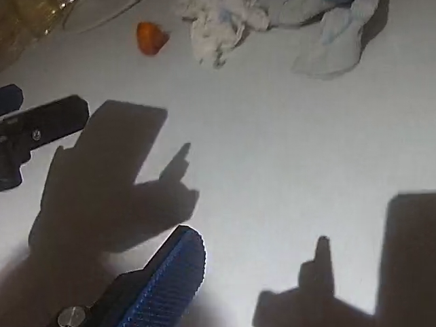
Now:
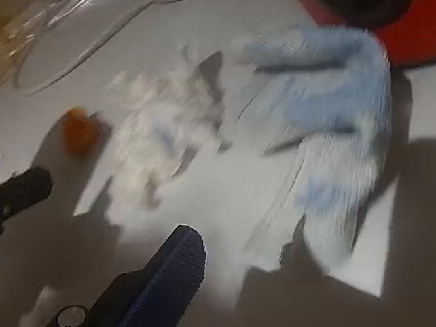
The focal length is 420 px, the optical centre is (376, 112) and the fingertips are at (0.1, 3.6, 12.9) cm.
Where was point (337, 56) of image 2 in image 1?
out of view
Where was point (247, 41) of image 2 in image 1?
out of view
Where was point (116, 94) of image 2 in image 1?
[184, 5]
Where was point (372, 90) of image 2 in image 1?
out of view
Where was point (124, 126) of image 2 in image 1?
[199, 17]
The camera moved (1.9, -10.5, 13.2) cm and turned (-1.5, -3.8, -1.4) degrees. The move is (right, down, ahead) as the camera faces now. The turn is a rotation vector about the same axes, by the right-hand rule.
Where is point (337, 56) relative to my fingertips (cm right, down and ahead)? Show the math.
Match in image 1: out of view, so can't triangulate
Estimated depth ≈ 18.7 cm
Right of the camera = (x − centre x) × depth / focal length = (337 − 376) × 18.7 / 420 = -1.7 cm
Down from the camera = (y − centre y) × depth / focal length = (56 − 112) × 18.7 / 420 = -2.5 cm
From the fingertips = (right, down, depth) − fingertips = (-1.7, -2.5, 18.7) − (0.1, 3.6, 12.9) = (-1.8, -6.1, 5.8) cm
Between the fingers? no
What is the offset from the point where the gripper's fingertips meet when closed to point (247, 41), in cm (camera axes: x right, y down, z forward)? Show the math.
Match in image 1: out of view, so can't triangulate
Estimated depth ≈ 20.2 cm
Right of the camera ≈ -6.5 cm
Down from the camera ≈ -3.6 cm
From the fingertips = (right, down, depth) − fingertips = (-6.5, -3.6, 20.2) − (0.1, 3.6, 12.9) = (-6.6, -7.2, 7.3) cm
Between the fingers? no
